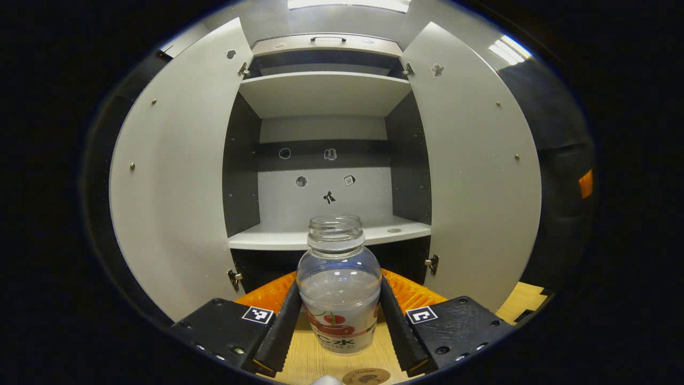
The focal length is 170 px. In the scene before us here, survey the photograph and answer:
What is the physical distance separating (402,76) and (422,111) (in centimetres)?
16.6

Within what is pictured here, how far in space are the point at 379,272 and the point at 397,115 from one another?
21.69 inches

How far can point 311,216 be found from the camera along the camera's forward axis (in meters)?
0.57

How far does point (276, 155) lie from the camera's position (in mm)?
539

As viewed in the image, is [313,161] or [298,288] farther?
[313,161]

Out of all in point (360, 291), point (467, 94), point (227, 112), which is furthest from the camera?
point (227, 112)

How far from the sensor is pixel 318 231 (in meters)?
0.11

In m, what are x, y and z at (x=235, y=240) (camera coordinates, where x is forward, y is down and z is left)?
(0.295, 0.107, 0.230)

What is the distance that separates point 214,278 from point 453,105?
55.2 cm

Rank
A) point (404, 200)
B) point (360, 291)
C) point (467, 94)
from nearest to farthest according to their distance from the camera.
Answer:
point (360, 291) → point (467, 94) → point (404, 200)

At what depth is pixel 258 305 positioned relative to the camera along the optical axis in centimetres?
7.9

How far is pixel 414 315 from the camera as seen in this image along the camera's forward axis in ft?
0.21

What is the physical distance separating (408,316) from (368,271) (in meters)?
0.05

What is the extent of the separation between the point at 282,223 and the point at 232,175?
0.26 m

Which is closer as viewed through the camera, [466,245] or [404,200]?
[466,245]

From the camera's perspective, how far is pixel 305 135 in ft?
1.82

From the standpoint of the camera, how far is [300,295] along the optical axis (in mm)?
105

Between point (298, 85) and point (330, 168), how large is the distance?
1.067ft

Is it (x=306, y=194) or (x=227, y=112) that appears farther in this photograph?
(x=306, y=194)

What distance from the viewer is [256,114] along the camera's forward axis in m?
0.47

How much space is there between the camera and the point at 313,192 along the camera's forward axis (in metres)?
0.57

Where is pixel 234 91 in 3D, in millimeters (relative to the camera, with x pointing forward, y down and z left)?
(252, -265, 248)

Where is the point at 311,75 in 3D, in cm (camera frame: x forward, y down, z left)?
(31.1, -32.8, 8.2)
